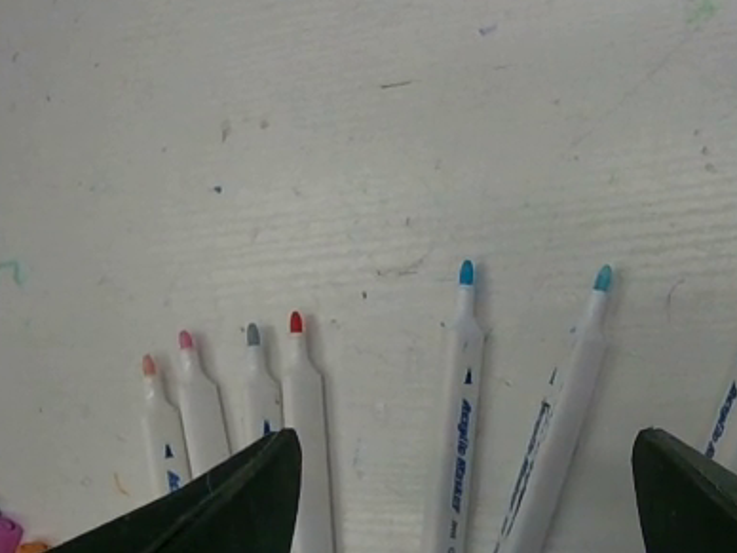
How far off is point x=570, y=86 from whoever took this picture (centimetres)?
21.5 centimetres
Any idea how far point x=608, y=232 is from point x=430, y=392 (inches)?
2.8 inches
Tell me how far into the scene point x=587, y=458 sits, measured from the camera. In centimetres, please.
20.4 centimetres
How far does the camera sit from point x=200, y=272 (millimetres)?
266 millimetres
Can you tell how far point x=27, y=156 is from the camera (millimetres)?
303 millimetres
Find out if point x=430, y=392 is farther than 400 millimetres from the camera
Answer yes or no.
no
